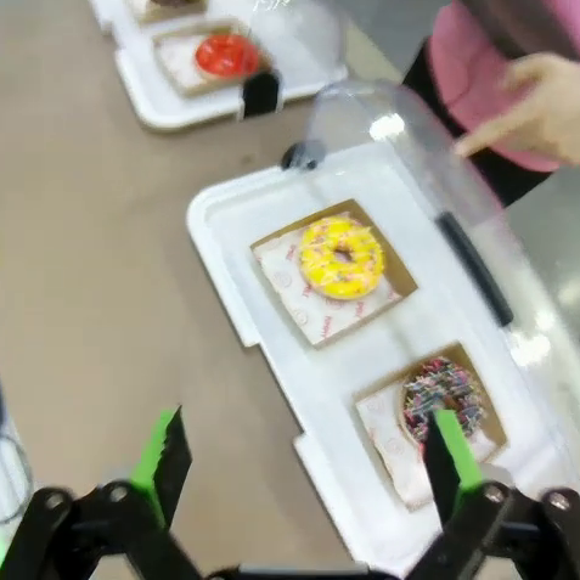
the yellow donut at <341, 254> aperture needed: 9.2 cm.
